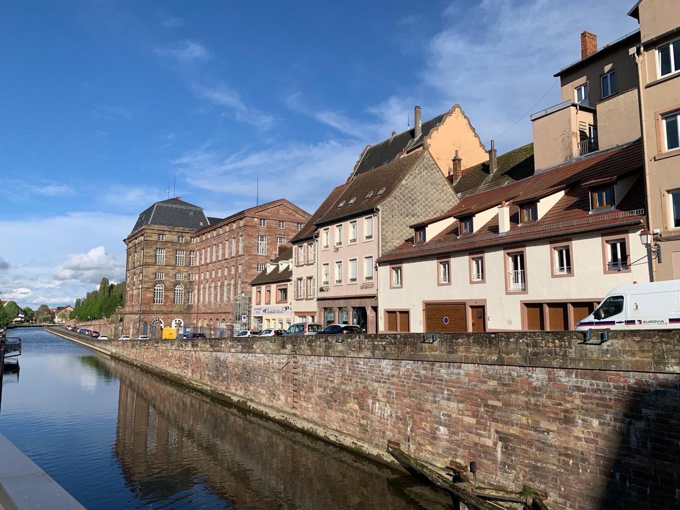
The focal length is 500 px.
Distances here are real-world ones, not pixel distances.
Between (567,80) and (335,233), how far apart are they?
20.9 meters

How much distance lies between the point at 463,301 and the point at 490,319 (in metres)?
1.84

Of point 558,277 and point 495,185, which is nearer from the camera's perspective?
point 558,277

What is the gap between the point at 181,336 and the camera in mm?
62250

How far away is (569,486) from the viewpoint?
485 inches

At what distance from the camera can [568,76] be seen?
37.5 m

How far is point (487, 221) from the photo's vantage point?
27.1 metres

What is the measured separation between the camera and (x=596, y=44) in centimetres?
3753

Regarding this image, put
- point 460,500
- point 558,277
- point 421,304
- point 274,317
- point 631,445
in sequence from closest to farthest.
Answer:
point 631,445, point 460,500, point 558,277, point 421,304, point 274,317

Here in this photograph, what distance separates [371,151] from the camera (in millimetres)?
57125

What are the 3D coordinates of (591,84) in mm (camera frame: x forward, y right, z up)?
(35469, 17807, 12092)

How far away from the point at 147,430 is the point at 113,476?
8277mm

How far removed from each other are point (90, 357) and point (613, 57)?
71.1m

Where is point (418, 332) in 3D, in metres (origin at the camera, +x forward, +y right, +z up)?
(28.11, 4.42, -4.35)

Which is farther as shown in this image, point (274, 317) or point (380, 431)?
point (274, 317)

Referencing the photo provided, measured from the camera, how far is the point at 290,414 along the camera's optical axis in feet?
82.7

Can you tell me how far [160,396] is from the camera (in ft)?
124

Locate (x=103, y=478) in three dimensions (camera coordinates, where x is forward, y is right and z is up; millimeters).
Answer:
(18891, -8932, -8456)

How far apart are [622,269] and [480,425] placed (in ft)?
30.8

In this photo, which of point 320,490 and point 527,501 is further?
point 320,490

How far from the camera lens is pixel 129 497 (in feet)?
55.4

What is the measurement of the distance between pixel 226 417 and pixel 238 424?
2325 millimetres

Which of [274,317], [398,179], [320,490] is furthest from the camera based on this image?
[274,317]
